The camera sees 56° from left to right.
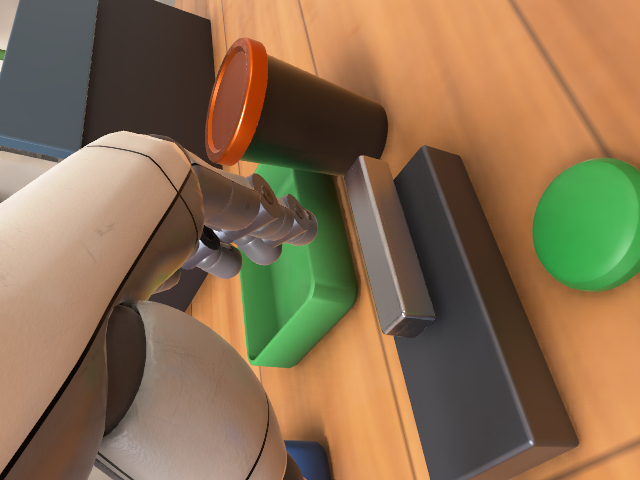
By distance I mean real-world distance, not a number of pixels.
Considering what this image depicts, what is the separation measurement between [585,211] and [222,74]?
0.671 ft

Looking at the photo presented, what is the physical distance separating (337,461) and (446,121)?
181mm

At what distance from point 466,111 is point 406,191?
4.7 centimetres

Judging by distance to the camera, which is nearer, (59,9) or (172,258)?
(172,258)

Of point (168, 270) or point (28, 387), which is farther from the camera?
point (168, 270)

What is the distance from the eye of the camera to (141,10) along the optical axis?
66.9cm

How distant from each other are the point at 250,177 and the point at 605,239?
110 millimetres

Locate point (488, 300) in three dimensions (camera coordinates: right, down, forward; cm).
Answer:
(5.9, 2.1, 20.9)

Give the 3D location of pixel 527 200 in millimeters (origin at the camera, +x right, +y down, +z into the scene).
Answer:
(79, -15, 226)

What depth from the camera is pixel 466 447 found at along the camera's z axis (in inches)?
7.94

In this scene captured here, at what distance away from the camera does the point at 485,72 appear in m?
0.260

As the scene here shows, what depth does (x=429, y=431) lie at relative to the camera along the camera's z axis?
0.719 ft

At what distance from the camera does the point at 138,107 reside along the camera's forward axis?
57.2cm

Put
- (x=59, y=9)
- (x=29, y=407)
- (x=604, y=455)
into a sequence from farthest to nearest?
(x=59, y=9), (x=604, y=455), (x=29, y=407)

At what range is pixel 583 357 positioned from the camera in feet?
0.634

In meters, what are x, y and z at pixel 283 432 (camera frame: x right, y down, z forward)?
(-0.023, 0.120, 0.370)

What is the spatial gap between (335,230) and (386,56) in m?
0.103

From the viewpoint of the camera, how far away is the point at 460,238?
0.225 m

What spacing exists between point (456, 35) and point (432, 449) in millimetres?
187

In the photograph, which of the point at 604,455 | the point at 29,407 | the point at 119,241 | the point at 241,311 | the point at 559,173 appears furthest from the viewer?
the point at 241,311

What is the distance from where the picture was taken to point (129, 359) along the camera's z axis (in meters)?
0.094

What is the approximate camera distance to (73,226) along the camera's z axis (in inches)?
3.86

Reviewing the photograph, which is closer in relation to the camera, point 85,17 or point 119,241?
point 119,241
